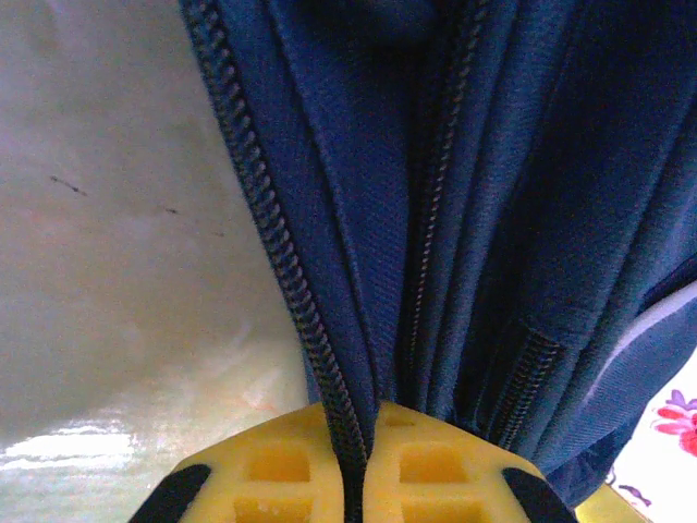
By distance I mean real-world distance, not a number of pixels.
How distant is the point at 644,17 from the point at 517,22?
23 mm

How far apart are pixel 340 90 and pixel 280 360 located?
74 mm

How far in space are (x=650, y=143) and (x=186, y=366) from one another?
0.102m

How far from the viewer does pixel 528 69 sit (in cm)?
7.5

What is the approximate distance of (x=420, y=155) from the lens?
0.082 m

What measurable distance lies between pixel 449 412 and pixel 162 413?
0.068 metres

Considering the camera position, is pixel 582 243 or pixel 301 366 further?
pixel 301 366

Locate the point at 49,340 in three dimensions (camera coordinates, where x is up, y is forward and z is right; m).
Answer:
(-0.014, 0.072, -0.051)

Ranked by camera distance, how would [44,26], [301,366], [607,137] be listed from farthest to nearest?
[301,366], [607,137], [44,26]

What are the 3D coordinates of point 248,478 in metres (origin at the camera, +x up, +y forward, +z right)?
(-0.032, 0.063, -0.015)

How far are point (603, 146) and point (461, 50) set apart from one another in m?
0.034

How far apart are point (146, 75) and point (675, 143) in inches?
3.57

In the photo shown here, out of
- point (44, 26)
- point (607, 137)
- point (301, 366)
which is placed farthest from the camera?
point (301, 366)

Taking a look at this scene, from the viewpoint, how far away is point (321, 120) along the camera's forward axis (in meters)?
0.063

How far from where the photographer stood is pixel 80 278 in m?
0.072

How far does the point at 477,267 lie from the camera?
0.300 ft

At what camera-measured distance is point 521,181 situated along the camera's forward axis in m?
0.090

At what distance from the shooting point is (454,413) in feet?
0.366

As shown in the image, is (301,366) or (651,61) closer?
(651,61)

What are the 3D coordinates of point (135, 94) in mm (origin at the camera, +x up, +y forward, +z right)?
(27, 69, -35)

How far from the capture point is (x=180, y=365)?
93 millimetres

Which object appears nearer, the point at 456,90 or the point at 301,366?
the point at 456,90

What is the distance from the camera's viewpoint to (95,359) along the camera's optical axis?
79mm
